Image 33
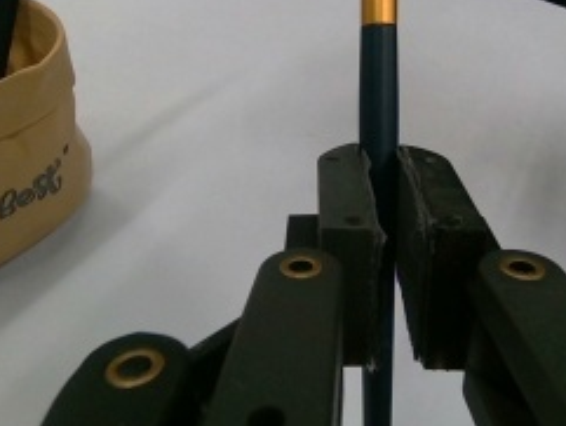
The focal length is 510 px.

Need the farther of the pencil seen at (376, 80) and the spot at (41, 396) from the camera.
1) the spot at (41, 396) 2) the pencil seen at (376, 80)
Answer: 1
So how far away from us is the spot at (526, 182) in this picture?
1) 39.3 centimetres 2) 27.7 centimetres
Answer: 2
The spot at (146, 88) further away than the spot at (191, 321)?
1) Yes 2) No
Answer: 1
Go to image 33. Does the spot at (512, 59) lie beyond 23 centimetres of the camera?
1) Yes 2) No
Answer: 1
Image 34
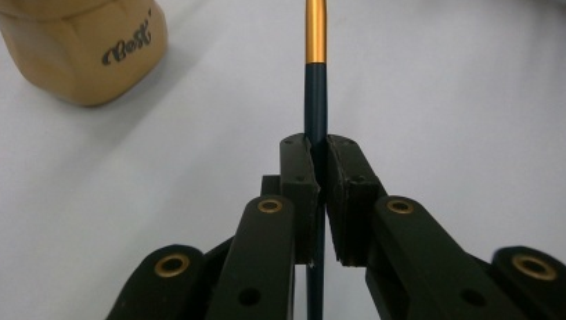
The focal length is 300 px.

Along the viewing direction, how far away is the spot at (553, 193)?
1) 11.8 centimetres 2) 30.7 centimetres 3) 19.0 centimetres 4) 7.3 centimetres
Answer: 3
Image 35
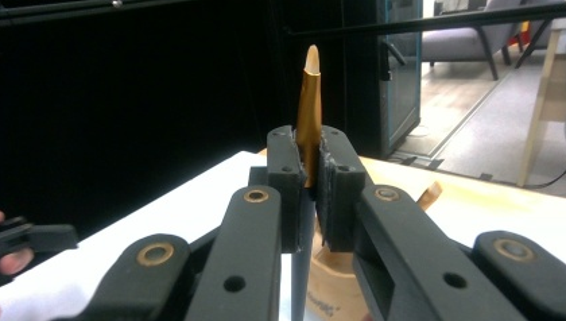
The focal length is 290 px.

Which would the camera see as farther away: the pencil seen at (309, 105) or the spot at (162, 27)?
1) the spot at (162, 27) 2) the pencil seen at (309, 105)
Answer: 1
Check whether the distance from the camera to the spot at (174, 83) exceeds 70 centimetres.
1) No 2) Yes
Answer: 2
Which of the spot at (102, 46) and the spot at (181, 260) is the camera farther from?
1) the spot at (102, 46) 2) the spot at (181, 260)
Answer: 1
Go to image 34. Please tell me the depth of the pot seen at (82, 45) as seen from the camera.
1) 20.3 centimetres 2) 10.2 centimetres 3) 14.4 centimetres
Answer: 3
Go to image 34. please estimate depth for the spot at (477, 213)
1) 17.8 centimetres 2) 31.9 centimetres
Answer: 1
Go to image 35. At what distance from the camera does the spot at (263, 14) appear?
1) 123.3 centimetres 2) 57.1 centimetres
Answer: 1
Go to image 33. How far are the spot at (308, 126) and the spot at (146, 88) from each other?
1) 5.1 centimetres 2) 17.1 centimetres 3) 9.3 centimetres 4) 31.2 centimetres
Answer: 3
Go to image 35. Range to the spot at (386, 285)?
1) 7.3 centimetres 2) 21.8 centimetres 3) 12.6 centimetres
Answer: 1
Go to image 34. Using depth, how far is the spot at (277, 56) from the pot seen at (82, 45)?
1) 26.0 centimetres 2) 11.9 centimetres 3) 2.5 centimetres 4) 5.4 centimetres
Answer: 2
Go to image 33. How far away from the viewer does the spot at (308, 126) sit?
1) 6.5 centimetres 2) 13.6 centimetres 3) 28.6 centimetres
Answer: 3
